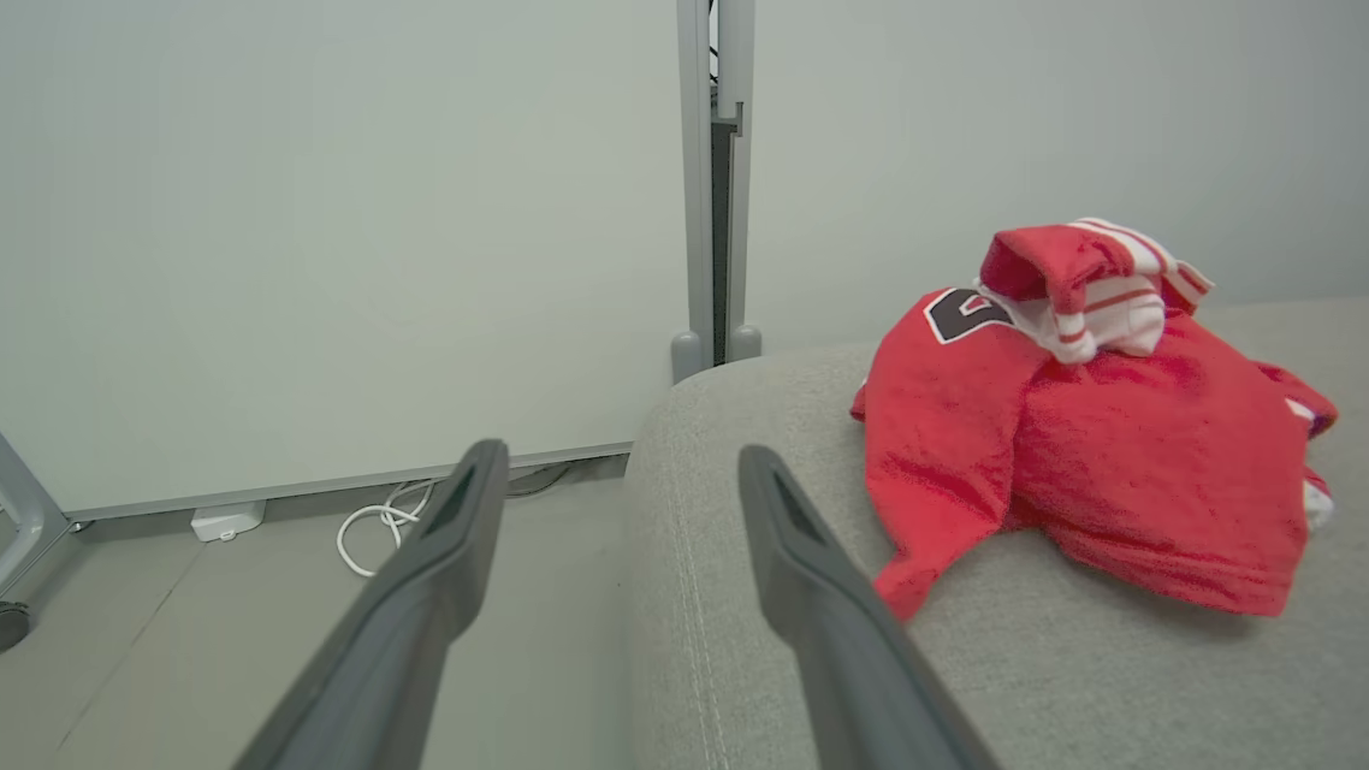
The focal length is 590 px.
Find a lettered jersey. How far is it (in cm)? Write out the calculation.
Location: (1077, 457)
Edge pixels: (1092, 220), (1095, 565)
Apparent size = √((1095 − 1092)² + (565 − 220)²) = 345 px
Physical size ≈ 14.6 cm
Depth = focal length × physical size / apparent size = 590 × 14.6 / 345 = 25.0 cm
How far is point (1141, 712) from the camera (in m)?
0.194
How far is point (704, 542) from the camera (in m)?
0.316
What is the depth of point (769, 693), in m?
0.236
